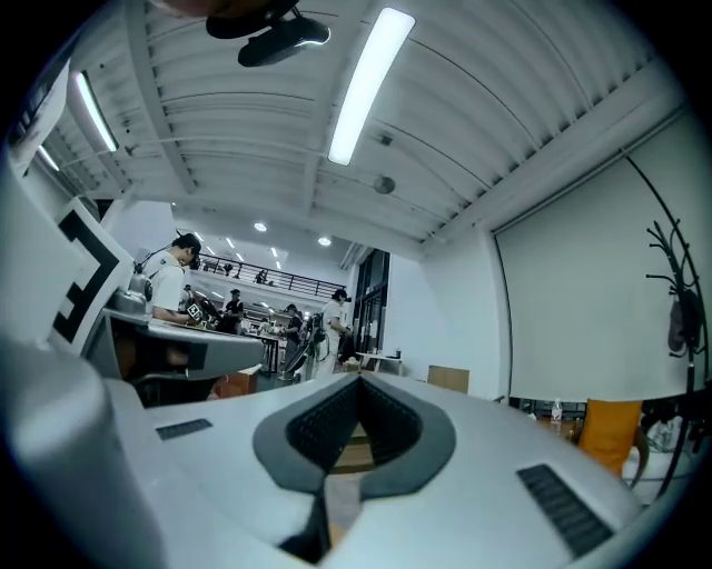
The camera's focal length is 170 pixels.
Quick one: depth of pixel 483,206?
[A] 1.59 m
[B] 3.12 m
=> [A] 1.59 m
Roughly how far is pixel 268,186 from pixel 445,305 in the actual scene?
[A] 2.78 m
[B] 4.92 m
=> [A] 2.78 m
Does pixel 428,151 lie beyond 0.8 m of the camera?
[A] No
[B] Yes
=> [B] Yes
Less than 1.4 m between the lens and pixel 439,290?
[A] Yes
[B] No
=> [B] No
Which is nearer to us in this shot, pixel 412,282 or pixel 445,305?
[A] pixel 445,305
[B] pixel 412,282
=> [A] pixel 445,305
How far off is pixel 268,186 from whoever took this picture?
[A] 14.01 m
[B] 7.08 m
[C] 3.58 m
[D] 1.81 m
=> [D] 1.81 m
